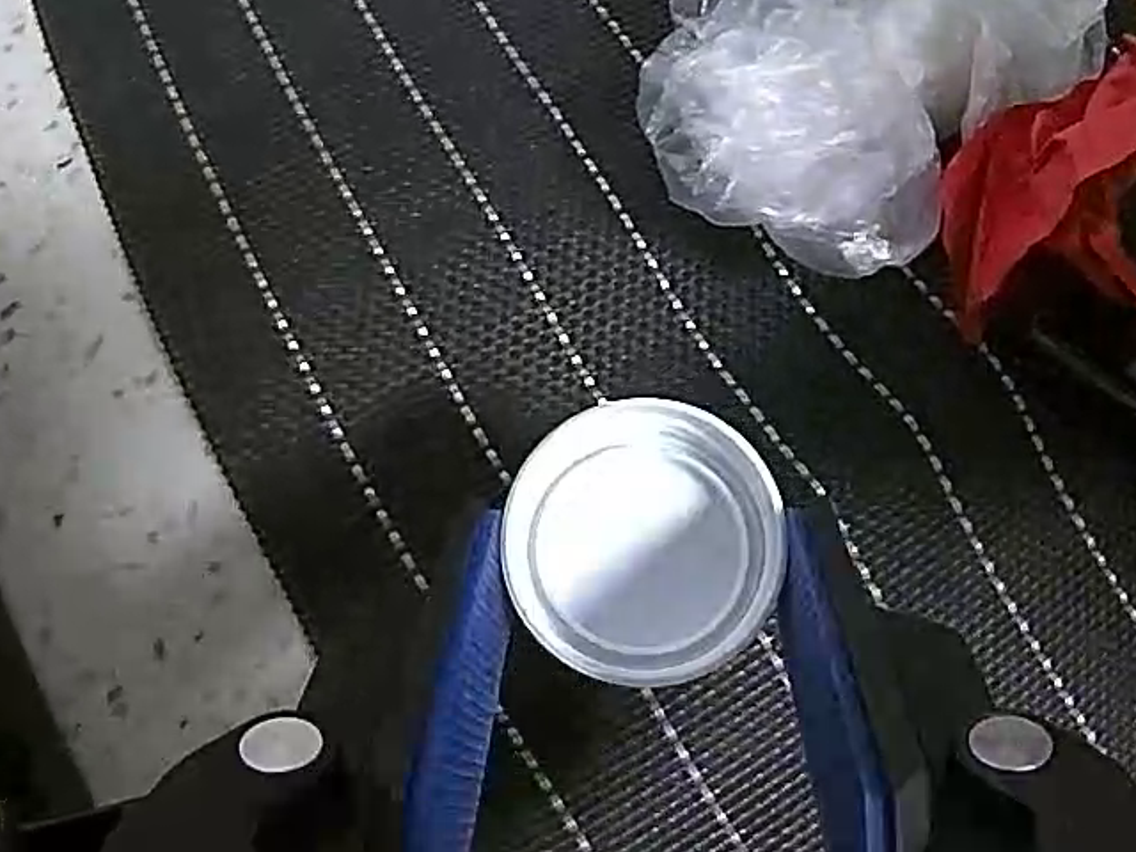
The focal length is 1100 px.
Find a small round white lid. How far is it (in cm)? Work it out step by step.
Pixel: (645, 522)
Edges: (642, 400), (642, 686)
Span in the image = 686 − 400 = 286 px
Real span ≈ 3.2 cm
Depth = focal length × real span / span in the image = 1100 × 3.2 / 286 = 12.3 cm
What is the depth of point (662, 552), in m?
0.118
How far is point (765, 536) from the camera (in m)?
0.120
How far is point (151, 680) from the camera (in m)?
0.151
